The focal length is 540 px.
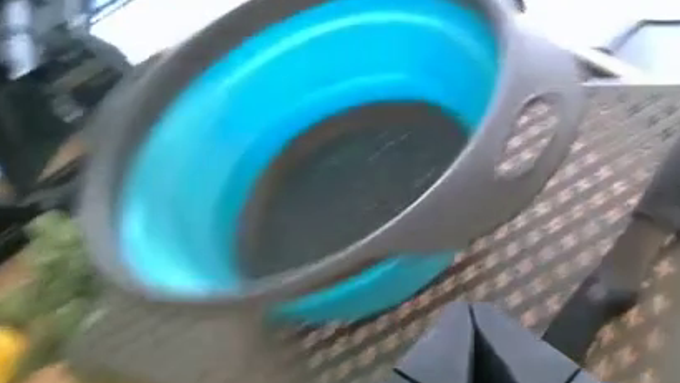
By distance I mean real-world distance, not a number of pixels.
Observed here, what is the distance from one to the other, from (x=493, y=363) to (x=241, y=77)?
258mm

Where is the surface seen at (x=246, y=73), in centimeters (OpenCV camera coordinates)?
(-4.9, -6.3, 30.8)

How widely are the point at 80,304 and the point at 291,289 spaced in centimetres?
23.3

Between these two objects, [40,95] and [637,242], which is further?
[40,95]

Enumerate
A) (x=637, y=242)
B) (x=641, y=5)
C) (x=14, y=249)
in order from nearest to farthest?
(x=637, y=242) < (x=14, y=249) < (x=641, y=5)

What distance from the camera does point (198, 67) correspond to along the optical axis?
0.991 feet

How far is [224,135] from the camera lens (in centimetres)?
30.6

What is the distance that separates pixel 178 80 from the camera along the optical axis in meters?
0.298

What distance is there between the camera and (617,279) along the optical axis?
7.63 inches

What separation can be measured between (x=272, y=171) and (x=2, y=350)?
1.195ft

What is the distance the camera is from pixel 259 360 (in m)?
0.255

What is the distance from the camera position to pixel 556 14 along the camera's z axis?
1864 mm

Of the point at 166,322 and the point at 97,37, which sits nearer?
the point at 166,322

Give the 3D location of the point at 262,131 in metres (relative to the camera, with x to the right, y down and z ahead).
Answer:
(-0.041, -0.033, 0.316)

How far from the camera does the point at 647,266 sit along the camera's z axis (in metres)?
0.194

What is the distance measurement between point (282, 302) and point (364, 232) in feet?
0.334

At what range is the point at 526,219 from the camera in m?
0.238

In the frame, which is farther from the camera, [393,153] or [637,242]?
[393,153]

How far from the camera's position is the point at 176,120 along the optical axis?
0.968ft

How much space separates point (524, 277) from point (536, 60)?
0.092m

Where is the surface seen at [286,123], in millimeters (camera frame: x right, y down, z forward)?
(-29, -38, 319)

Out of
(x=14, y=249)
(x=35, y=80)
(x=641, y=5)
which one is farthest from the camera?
(x=641, y=5)

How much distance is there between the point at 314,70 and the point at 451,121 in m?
0.085
